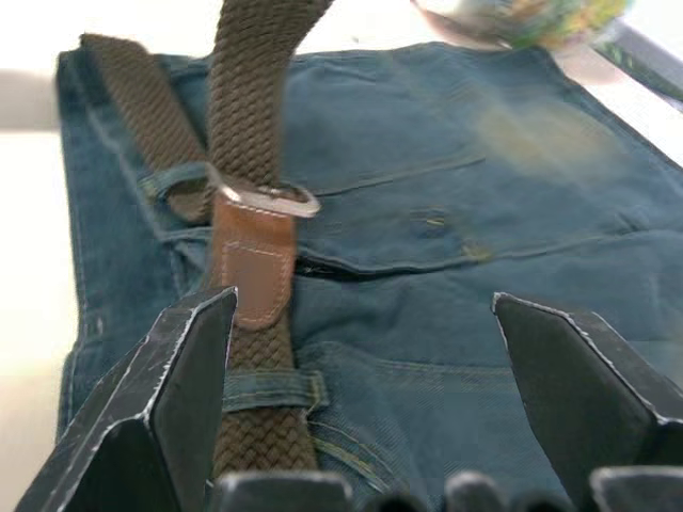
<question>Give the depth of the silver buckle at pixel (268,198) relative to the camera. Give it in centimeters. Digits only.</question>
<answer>18.4</answer>
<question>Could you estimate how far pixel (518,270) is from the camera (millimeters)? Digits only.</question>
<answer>242</answer>
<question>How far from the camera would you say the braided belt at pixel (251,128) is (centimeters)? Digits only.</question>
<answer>18.9</answer>
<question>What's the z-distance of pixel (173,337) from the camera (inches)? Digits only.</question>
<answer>2.8</answer>
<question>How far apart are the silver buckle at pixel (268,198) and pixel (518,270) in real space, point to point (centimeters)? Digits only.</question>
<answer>15.0</answer>
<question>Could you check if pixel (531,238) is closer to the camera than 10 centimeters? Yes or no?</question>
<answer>No.</answer>
